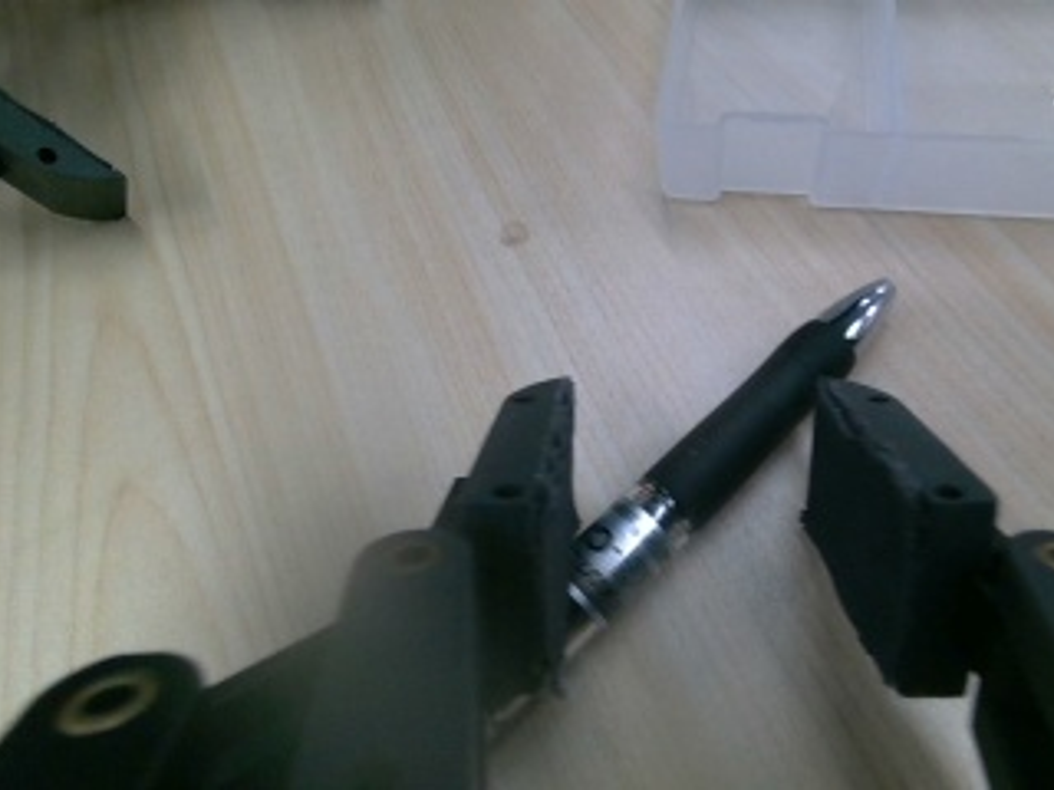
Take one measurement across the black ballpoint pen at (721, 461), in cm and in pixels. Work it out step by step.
True span ≈ 1.1 cm
Edge pixels: (693, 433), (742, 482)
Span in pixels = √((742 - 693)² + (482 - 433)²) = 69 px
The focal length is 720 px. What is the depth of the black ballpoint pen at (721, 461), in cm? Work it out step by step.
Depth = focal length · true span / span in pixels = 720 · 1.1 / 69 = 11.5 cm
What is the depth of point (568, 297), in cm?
13.5
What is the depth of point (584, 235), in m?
0.14
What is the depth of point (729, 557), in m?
0.11
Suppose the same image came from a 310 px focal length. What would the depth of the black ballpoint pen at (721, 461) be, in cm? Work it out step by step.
Depth = focal length · true span / span in pixels = 310 · 1.1 / 69 = 4.9 cm
